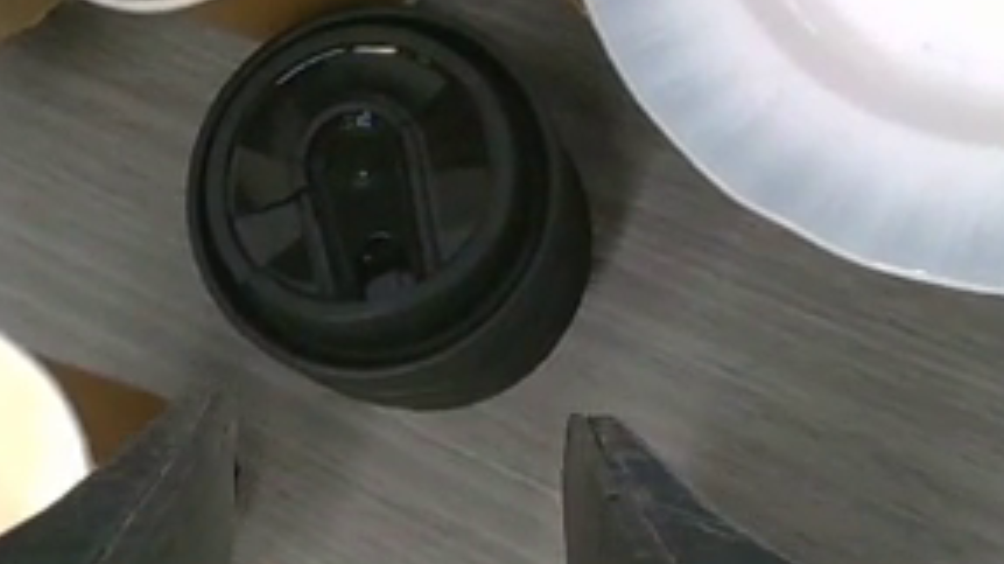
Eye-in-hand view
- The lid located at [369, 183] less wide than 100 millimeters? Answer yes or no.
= yes
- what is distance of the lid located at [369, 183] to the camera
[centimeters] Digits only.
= 30.9
